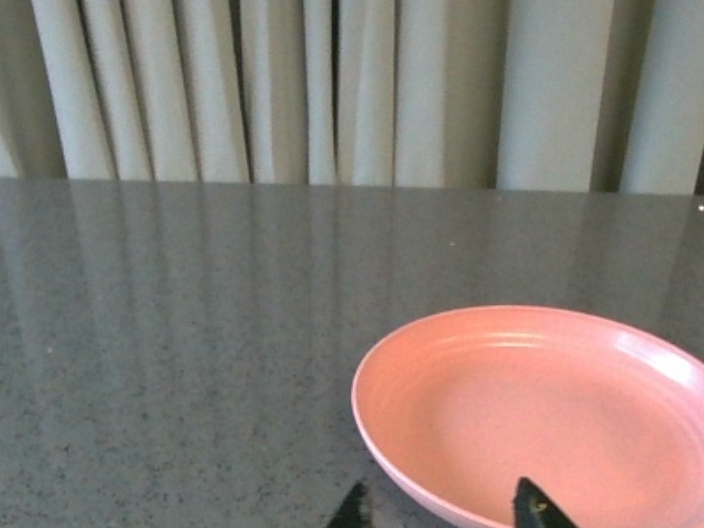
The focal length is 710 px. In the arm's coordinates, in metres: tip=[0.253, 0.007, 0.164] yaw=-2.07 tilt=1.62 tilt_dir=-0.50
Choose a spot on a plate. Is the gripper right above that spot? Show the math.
Plate: pixel (560, 417)
Spot straight below the gripper: below the image
Error right in the image ~ 0.101 m
Error up in the image ~ 0.233 m
Image right, in the arm's axes = (cos(yaw), sin(yaw)) = (cos(-2.07), sin(-2.07)) = (-0.479, -0.878)
Image up, in the arm's axes = (-sin(yaw), cos(yaw)) = (0.878, -0.479)
Move = error right * image right + error up * image up = 0.101 * (-0.479, -0.878) + 0.233 * (0.878, -0.479) = (0.156, -0.200) m
Goal = tip + move = (0.253, 0.007) + (0.156, -0.200) = (0.409, -0.193) m
Length of the move = sqrt(0.156**2 + (-0.200)**2) = 0.254 m
Lined up (within 0.02 m)? 0.254 >= 0.02, so no
